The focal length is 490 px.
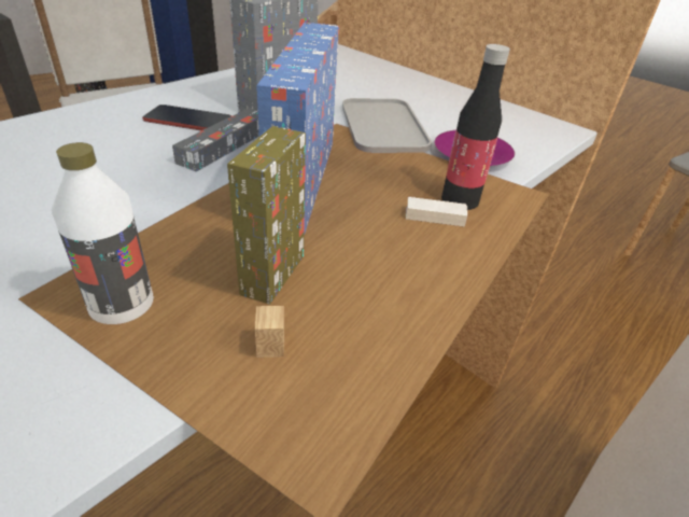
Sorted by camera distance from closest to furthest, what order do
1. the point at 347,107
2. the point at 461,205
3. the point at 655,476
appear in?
the point at 655,476 → the point at 461,205 → the point at 347,107

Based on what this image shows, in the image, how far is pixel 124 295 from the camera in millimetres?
510

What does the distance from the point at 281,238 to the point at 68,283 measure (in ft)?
0.851

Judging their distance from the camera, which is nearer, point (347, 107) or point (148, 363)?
point (148, 363)

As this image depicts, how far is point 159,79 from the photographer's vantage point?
7.147 ft

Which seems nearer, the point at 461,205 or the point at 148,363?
the point at 148,363

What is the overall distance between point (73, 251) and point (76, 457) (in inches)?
7.32

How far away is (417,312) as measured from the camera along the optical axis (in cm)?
57.1

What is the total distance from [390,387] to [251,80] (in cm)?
66.7

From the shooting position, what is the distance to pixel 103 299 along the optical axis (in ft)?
1.656

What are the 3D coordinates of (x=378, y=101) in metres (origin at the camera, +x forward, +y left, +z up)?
(1.068, -0.074, 0.342)

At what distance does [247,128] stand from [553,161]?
22.36 inches

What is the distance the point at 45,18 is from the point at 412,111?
1.617 metres

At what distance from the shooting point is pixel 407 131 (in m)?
0.960

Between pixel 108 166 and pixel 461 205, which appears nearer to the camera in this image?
pixel 461 205

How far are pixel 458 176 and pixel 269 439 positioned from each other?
46.8 centimetres

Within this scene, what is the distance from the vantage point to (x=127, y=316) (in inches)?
20.76

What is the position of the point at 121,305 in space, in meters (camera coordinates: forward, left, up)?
(0.515, 0.235, -0.049)

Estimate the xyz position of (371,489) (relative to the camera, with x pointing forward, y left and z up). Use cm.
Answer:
(128.9, -7.2, -60.9)

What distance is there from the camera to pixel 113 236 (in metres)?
0.467

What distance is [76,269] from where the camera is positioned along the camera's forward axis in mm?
485

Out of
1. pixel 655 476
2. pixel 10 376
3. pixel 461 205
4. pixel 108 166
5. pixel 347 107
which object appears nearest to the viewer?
pixel 10 376

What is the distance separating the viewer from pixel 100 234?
1.503 ft
